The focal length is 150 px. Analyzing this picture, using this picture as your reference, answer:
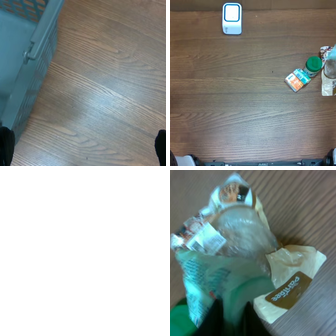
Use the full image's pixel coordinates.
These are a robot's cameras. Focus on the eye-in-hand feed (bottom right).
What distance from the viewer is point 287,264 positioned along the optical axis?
21.2 cm

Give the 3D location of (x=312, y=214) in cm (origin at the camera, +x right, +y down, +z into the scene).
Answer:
(9.7, -6.4, 25.7)

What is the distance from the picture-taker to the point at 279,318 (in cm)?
28.2

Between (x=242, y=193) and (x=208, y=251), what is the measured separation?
9.7cm

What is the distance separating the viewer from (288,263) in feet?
0.697

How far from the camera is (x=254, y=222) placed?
205mm

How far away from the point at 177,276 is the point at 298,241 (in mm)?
231

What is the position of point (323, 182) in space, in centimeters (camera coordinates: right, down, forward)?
(11.2, -11.3, 25.1)

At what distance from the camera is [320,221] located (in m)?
0.259

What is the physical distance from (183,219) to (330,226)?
0.829 feet

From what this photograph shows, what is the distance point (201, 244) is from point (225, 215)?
2.24 inches

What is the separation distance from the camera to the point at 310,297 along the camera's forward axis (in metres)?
0.277

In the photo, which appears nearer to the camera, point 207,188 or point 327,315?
point 207,188

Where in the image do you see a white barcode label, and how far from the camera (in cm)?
[206, 240], 21.9 cm

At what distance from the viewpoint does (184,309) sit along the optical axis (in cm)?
18.9

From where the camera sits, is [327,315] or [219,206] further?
[327,315]

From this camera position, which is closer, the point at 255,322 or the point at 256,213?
the point at 255,322

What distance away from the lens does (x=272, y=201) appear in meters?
0.254

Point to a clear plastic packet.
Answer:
(225, 263)
